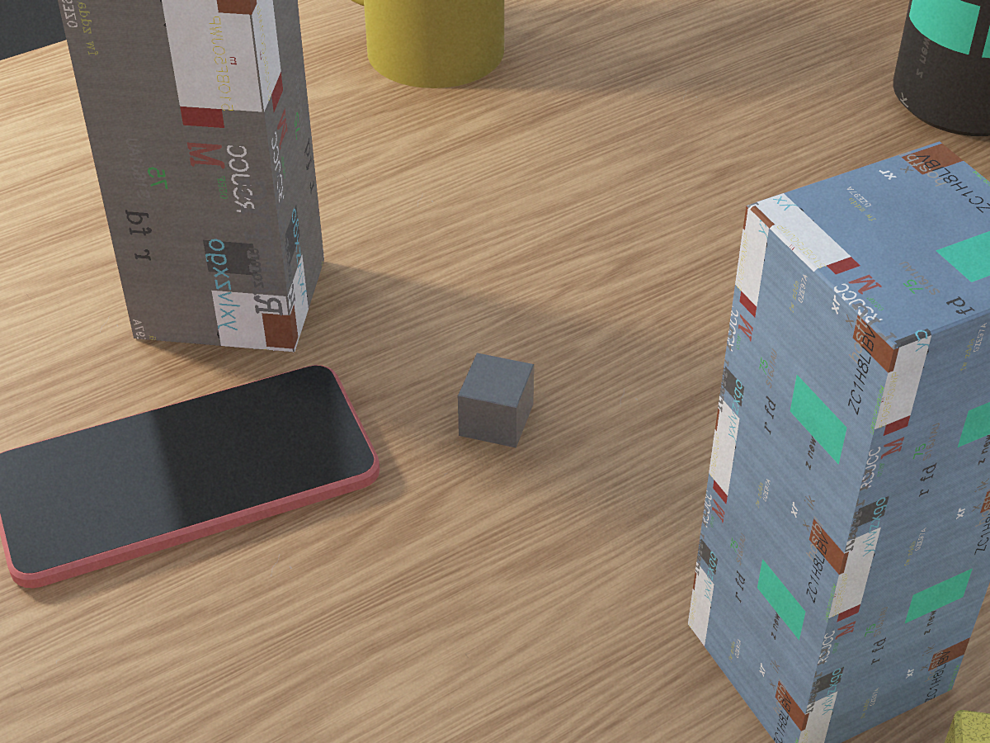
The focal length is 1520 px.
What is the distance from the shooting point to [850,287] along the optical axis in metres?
0.413

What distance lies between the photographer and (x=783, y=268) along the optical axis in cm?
43.3

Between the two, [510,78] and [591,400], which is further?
[510,78]

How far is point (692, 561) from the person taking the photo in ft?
1.969

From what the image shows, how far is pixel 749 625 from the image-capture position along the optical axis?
52.8cm

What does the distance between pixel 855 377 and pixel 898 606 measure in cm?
11.0

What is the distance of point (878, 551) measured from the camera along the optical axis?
1.515 ft

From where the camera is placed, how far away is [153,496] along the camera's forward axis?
0.615 m

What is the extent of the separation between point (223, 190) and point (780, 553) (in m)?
0.280

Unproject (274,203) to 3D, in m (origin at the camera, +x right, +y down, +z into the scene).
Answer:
(-0.091, -0.069, 0.630)

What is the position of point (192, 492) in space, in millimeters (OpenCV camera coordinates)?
(-122, 49, 616)

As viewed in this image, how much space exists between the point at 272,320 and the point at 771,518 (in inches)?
10.80

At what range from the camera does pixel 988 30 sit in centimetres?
76.0

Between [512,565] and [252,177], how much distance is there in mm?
189

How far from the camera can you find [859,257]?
42.2 cm

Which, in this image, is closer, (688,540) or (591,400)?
(688,540)
